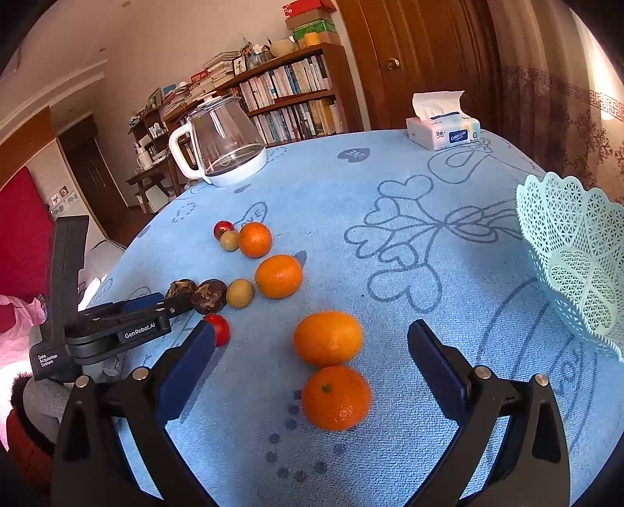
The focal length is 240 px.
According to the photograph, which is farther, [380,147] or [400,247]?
[380,147]

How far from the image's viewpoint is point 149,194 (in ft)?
8.483

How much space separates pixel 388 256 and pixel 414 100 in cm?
32.5

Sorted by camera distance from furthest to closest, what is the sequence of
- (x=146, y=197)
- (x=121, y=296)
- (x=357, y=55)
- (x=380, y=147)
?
(x=146, y=197) > (x=357, y=55) > (x=380, y=147) > (x=121, y=296)

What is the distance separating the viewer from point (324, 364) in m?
0.139

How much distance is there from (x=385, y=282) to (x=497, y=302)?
0.317ft

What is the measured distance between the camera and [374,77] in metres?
1.019

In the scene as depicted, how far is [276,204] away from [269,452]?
0.999 feet

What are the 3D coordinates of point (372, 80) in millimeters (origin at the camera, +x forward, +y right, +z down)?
(1042, 351, -971)

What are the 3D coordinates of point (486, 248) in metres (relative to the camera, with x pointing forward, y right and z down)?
(0.179, 0.165, -0.007)

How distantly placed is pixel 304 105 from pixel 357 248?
1.261m

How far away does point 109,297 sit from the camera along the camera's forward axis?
285 mm

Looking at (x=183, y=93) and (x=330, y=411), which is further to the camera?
(x=183, y=93)

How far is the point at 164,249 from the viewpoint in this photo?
34.2 cm

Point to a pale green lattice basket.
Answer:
(577, 249)

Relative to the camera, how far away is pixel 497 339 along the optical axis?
121 millimetres

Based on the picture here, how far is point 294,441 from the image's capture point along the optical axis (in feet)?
0.371

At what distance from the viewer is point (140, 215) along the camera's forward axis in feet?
9.989
